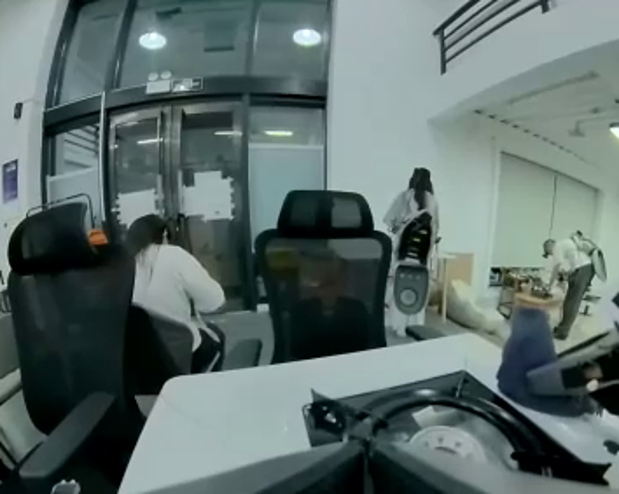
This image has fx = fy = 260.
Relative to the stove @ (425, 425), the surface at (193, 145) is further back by 2.83 m.
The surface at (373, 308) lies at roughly 0.98 m from the camera.
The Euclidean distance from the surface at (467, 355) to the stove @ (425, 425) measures 0.35 m.
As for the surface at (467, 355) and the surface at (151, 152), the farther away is the surface at (151, 152).
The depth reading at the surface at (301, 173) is 3.22 m.
